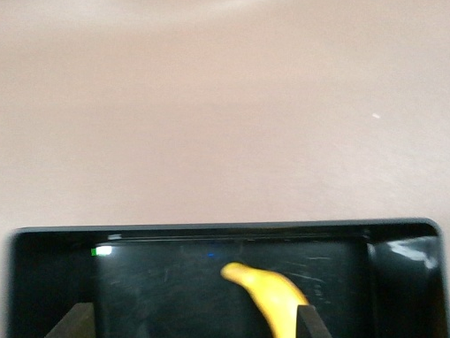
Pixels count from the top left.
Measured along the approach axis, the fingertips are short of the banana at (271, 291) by 147mm.
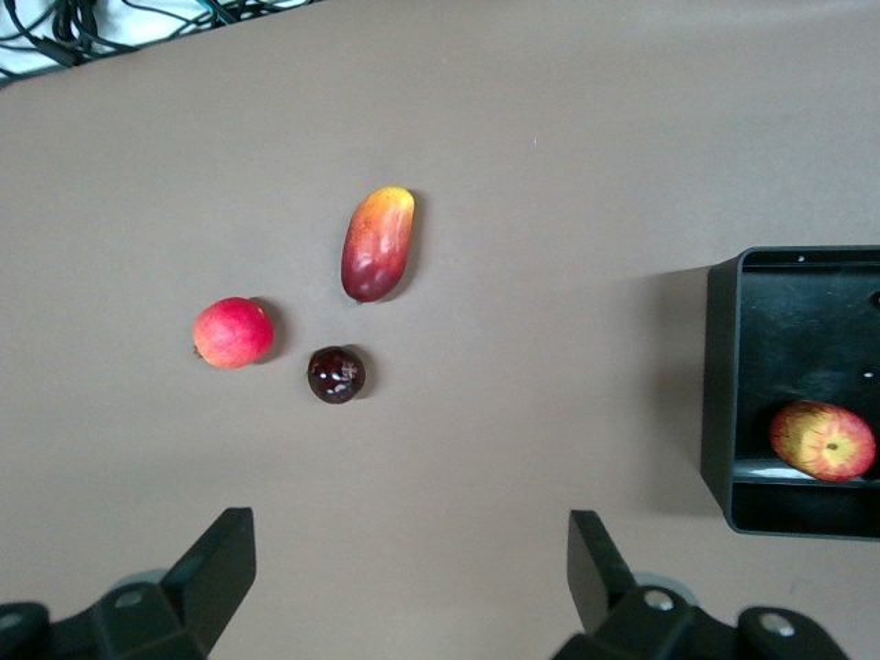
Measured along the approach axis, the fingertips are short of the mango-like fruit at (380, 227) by 372mm.
